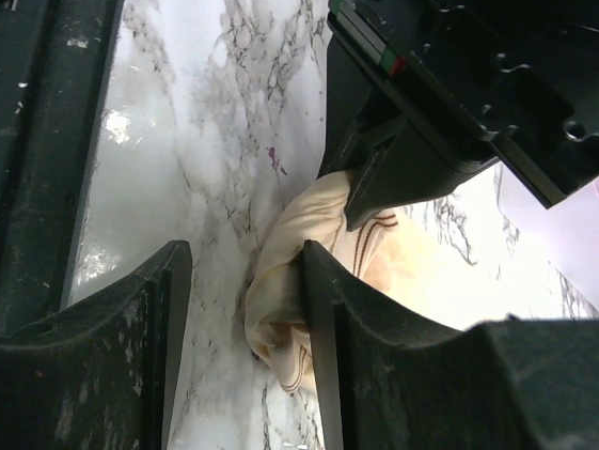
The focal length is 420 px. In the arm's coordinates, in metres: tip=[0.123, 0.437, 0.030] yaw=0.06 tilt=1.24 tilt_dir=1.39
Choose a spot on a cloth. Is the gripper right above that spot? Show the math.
Cloth: pixel (389, 252)
Where the gripper would land: (220, 258)
Offset right in the image ~ 0.079 m
Offset up in the image ~ 0.005 m
Image right, in the arm's axes = (cos(yaw), sin(yaw)) = (cos(0.06), sin(0.06)) = (0.998, 0.060)
Image up, in the arm's axes = (-sin(yaw), cos(yaw)) = (-0.060, 0.998)
Move = offset right * image right + offset up * image up = 0.079 * (0.998, 0.060) + 0.005 * (-0.060, 0.998) = (0.079, 0.010) m
Goal = tip + move = (0.123, 0.437) + (0.079, 0.010) = (0.202, 0.447) m
Distance to move = sqrt(0.079**2 + 0.010**2) = 0.080 m
Lined up (within 0.02 m)? 0.080 >= 0.02, so no
